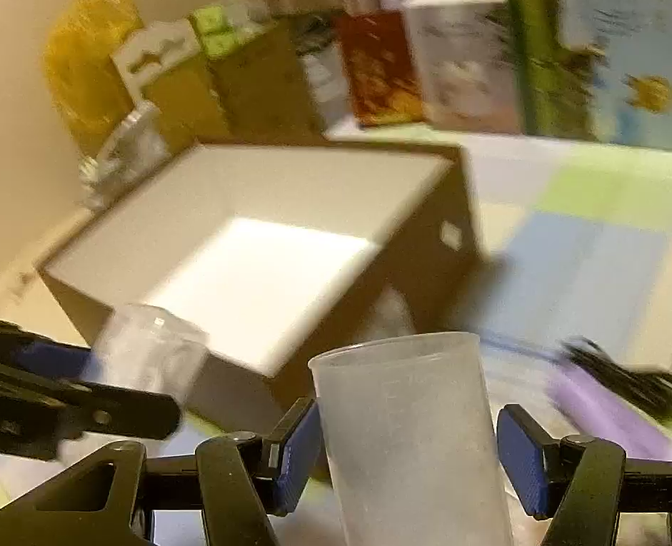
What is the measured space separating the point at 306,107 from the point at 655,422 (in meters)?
1.452

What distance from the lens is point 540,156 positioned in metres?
0.577

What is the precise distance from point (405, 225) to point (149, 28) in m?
1.487

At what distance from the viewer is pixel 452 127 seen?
67.6 cm

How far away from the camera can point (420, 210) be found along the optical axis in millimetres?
360

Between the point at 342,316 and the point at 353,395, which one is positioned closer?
the point at 353,395

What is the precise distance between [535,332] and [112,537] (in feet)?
1.221

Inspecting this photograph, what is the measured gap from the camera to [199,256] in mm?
618

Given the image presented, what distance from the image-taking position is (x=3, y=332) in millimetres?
220

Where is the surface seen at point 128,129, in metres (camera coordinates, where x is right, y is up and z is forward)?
(-0.504, 0.341, 1.189)

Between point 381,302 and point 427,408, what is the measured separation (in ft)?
0.696

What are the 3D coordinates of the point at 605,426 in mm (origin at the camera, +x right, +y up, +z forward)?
(161, -94, 285)

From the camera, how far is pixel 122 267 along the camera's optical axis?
549 mm

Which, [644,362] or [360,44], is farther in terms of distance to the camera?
[360,44]

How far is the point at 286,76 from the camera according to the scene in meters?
1.476

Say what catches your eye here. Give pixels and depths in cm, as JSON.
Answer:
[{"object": "translucent plastic cup", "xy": [411, 421], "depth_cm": 12.6}, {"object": "case", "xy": [147, 350], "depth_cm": 21.6}, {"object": "box", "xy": [383, 307], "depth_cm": 34.1}]

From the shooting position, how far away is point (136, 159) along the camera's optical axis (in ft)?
4.086
